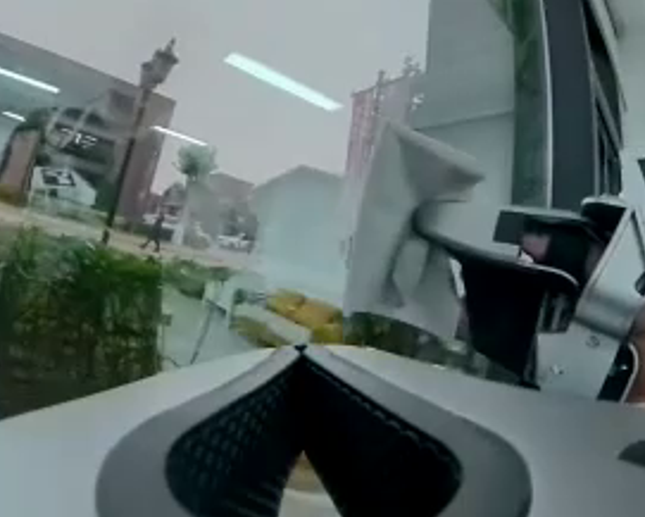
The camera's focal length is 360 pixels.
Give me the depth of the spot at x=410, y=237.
24.0 centimeters
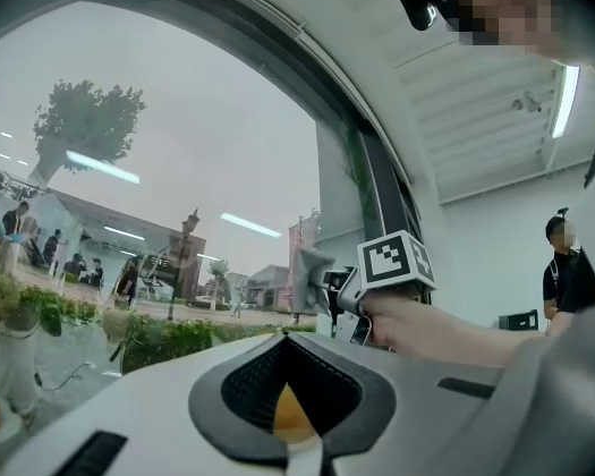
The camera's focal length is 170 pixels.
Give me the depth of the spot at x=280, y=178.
75.1 centimeters
